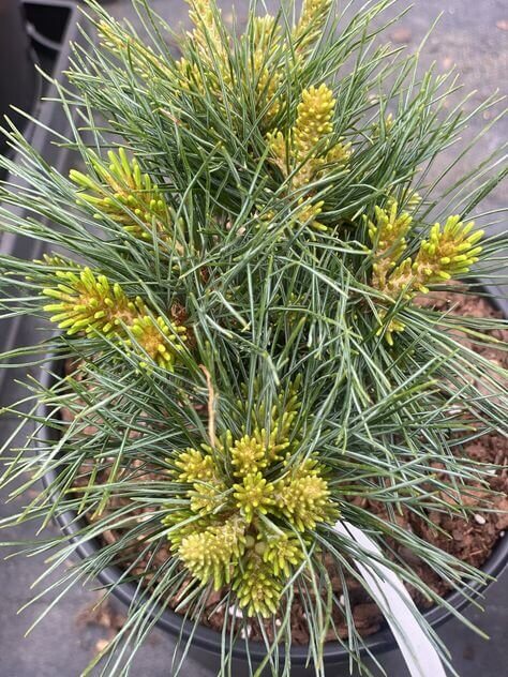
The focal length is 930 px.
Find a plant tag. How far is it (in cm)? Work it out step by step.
Location: (396, 608)
Opposite edges: (347, 522), (434, 676)
Size in the image = √((434 − 347)² + (676 − 522)²) = 177 px
Physical size ≈ 7.2 cm
Distance from the camera = focal length × physical size / size in the image = 930 × 7.2 / 177 = 37.8 cm
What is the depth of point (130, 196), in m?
0.37
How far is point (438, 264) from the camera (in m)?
0.37
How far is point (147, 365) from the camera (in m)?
0.35
